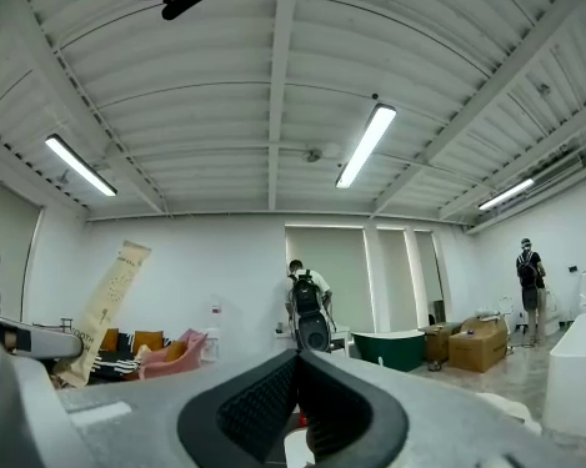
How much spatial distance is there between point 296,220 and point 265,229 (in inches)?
22.44

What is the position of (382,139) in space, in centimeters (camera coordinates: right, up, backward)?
(103.3, 114.5, -201.2)

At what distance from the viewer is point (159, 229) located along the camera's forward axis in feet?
9.818

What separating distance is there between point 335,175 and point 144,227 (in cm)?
337.0

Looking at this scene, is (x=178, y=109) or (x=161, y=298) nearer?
(x=178, y=109)

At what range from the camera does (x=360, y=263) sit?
3.224 meters

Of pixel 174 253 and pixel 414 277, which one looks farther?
pixel 414 277

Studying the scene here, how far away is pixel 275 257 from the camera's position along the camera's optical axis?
9.898 feet

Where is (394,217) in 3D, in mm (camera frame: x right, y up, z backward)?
(2134, 387, -3717)

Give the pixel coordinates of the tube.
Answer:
[109, 307]

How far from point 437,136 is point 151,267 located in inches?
176.83

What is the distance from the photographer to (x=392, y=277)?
10.588 ft

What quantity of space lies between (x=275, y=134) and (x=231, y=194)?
147.6 cm

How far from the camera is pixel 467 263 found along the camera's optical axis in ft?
11.517

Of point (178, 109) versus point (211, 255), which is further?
point (211, 255)

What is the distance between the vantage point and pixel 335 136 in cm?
199.1

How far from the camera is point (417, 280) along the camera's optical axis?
10.577 ft

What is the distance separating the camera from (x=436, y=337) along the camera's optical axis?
2.149 m
